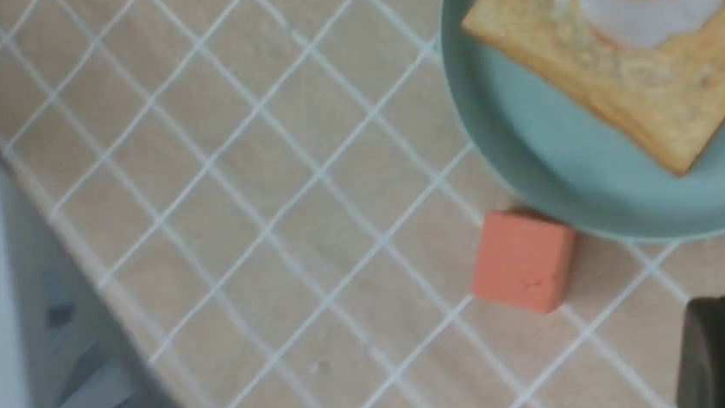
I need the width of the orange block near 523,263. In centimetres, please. 3.9
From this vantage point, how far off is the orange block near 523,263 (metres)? 0.322
